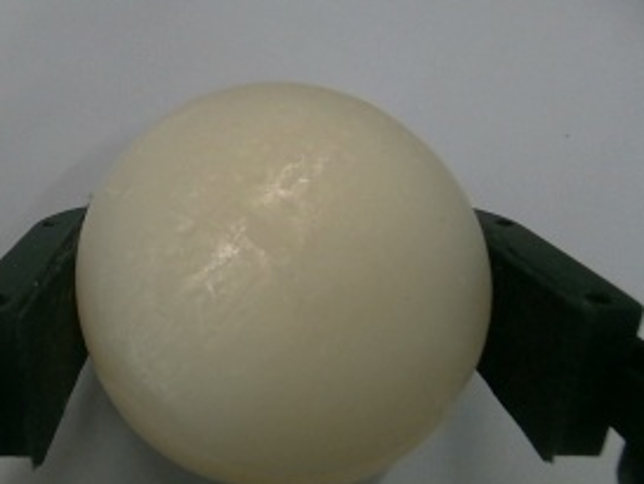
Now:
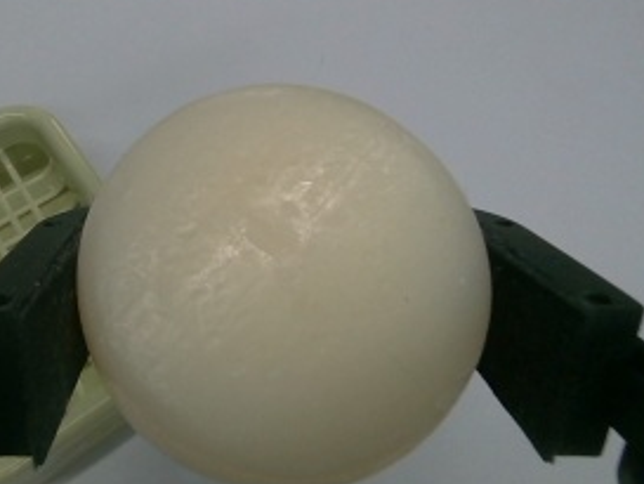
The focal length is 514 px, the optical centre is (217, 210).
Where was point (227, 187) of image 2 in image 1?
moved
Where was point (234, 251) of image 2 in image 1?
moved
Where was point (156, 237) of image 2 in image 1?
moved
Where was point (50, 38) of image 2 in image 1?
out of view
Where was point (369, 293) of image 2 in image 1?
moved
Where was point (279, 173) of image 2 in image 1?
moved
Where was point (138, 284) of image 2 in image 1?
moved
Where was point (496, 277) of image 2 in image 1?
on the gripper
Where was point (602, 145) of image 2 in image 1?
[94, 69]
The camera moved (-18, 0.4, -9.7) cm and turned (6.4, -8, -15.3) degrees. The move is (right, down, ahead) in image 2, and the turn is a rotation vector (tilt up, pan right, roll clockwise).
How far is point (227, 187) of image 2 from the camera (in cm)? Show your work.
Same point in image 1: it moved, so can't triangulate
Depth by eye ~ 7.2 cm
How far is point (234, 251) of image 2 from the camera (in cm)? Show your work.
Same point in image 1: it moved, so can't triangulate
Depth by eye ~ 6.9 cm
